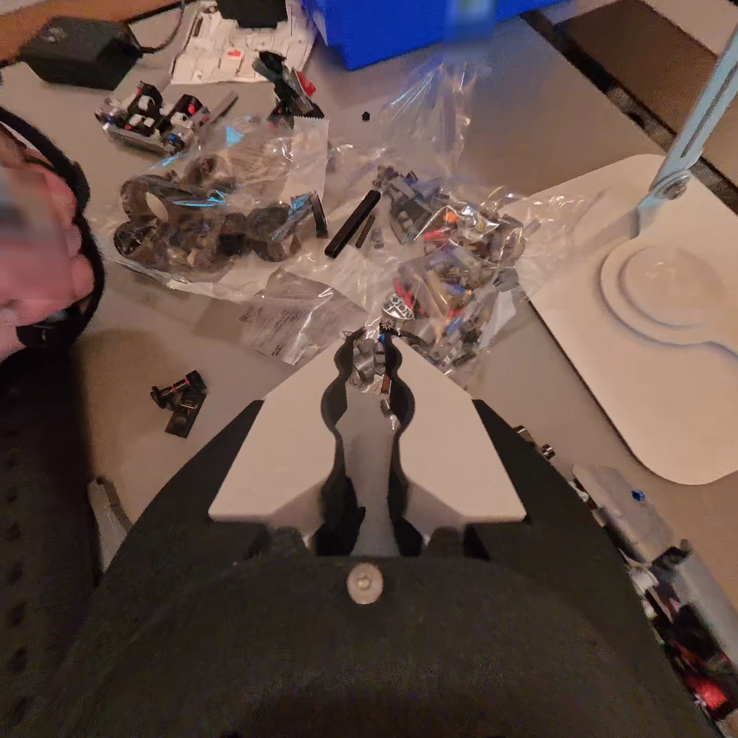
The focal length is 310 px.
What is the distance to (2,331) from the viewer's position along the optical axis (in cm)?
16.4

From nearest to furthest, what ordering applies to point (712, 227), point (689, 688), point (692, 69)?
1. point (689, 688)
2. point (712, 227)
3. point (692, 69)

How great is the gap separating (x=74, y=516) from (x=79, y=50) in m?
0.47

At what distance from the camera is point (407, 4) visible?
0.942 feet

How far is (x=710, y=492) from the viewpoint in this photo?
0.18 meters

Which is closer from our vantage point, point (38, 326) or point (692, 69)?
point (38, 326)

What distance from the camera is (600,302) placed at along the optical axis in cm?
21.9

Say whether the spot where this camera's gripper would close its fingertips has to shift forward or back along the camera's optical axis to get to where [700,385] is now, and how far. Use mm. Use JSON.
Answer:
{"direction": "forward", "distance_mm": 43}

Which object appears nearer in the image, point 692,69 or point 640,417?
point 640,417

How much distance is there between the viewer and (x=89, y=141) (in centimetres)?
32.1

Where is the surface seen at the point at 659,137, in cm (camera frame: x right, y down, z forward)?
(25.0, -19.9, 26.7)

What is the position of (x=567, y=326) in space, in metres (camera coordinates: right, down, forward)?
(0.138, -0.029, 0.215)

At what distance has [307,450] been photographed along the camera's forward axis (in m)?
0.08

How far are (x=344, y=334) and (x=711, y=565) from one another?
25.0 centimetres

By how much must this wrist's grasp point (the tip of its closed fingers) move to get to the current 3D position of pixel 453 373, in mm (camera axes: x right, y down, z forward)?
(57, 18, 58)

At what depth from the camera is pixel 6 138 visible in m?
0.12

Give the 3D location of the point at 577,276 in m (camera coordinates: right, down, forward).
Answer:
(0.152, -0.067, 0.226)

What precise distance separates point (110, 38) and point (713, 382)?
24.63 inches

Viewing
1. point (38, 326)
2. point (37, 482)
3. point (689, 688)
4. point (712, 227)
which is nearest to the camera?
point (689, 688)

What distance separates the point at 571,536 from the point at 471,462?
23 millimetres

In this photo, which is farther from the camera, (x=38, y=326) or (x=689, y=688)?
(x=38, y=326)

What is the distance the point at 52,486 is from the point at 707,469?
1.290 ft

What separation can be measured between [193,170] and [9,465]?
0.792 ft

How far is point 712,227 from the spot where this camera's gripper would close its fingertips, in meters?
0.28

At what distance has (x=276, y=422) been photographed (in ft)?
0.28

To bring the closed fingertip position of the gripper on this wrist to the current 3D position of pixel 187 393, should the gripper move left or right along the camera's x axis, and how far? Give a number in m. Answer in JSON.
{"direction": "left", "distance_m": 0.131}

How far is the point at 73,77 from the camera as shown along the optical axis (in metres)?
0.34
